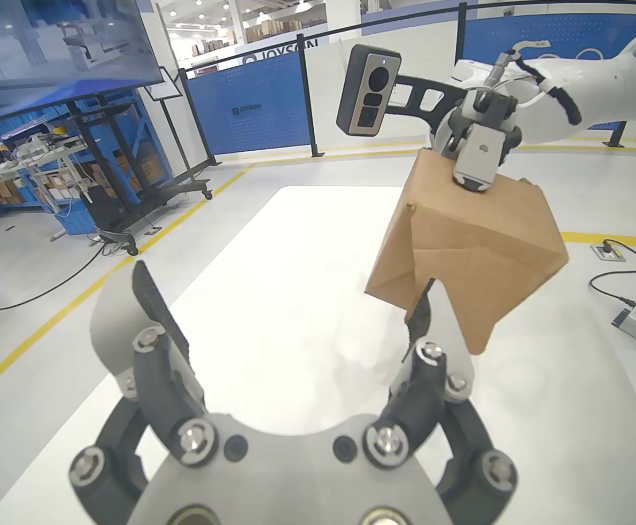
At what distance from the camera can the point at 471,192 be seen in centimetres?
15.3

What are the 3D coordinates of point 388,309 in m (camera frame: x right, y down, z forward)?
(0.099, 0.067, 0.367)

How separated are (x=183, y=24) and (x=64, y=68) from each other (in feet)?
10.015

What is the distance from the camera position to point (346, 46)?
243.6 cm

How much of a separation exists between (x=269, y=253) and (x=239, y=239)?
99 millimetres

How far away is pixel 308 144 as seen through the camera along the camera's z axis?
3115mm

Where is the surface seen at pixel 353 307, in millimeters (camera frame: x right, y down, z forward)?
(50, 65, 375)

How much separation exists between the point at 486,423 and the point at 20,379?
1.815 m

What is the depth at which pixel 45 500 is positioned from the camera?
0.187m

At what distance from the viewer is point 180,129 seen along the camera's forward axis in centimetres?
298.8

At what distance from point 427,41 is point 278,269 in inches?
112.20

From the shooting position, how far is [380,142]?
2.922m

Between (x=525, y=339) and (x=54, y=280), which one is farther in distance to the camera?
(x=54, y=280)

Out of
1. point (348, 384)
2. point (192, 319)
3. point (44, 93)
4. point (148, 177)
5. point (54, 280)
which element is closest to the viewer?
point (348, 384)

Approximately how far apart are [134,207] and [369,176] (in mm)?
2149

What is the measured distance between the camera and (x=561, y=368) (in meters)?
0.281

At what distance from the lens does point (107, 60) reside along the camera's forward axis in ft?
5.419

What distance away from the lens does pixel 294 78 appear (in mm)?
2707

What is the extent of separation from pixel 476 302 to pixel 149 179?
3260mm

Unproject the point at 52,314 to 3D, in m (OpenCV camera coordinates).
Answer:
(-1.640, 0.317, 1.362)

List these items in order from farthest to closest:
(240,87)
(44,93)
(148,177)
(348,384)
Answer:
(240,87) > (148,177) > (44,93) > (348,384)

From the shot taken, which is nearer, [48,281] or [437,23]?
[48,281]

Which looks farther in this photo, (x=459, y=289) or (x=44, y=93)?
(x=44, y=93)
